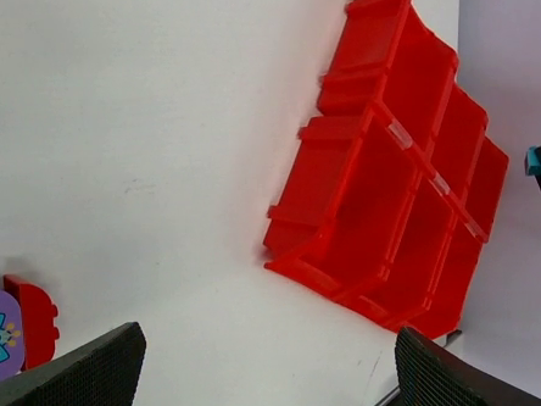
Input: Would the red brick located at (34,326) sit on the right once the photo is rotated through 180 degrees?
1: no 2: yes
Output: 2
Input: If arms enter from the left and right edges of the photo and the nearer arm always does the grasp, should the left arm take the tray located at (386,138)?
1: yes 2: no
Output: 2
